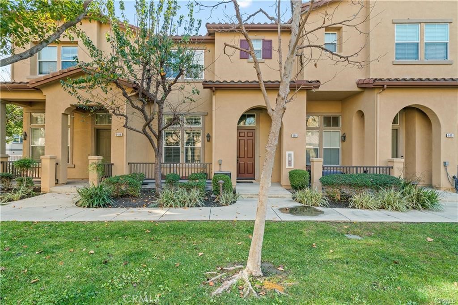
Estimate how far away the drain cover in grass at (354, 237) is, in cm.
453.1
